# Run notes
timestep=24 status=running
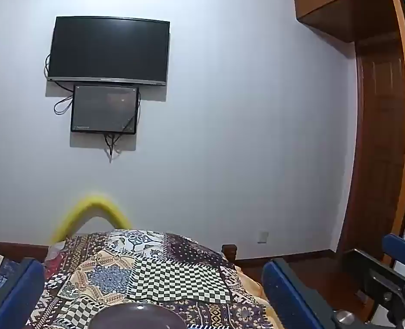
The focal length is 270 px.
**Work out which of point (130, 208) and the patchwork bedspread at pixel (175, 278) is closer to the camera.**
patchwork bedspread at pixel (175, 278)

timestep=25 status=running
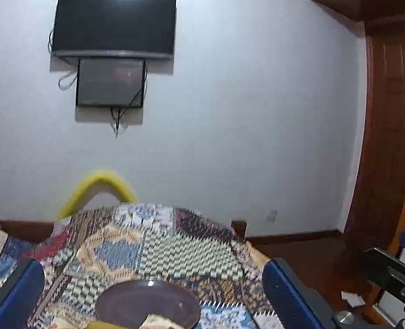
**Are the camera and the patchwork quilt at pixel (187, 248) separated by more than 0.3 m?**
yes

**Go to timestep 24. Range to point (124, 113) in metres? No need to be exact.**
1.5

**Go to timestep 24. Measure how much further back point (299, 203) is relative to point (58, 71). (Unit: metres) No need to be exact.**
0.7

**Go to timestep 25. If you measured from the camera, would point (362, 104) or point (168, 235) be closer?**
point (168, 235)

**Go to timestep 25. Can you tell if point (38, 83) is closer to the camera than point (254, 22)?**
yes

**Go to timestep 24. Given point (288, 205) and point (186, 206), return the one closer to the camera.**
point (186, 206)

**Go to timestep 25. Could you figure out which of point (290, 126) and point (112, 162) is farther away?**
point (290, 126)

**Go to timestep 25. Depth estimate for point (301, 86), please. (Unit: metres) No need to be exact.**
1.9

